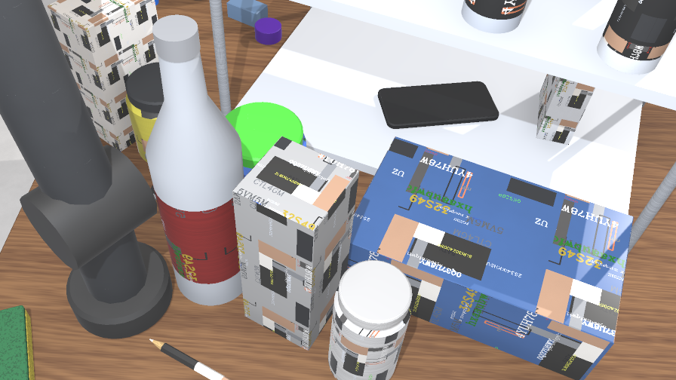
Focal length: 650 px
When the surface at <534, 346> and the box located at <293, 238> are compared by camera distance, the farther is the surface at <534, 346>.
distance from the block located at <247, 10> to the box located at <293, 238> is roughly 529 millimeters
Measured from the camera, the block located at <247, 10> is 919 millimeters away.
